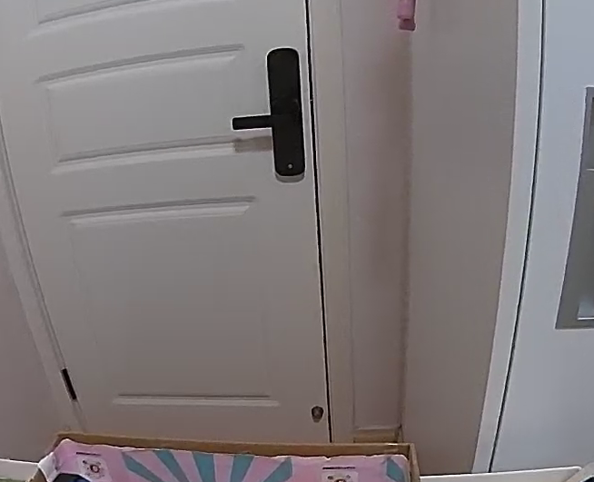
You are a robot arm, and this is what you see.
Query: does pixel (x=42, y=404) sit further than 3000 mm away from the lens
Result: nope
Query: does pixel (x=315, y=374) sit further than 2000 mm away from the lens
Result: nope
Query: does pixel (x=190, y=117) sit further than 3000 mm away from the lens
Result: nope
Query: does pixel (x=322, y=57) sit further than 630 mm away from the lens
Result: yep
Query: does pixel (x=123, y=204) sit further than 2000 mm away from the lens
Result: nope
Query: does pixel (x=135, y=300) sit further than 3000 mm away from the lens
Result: nope
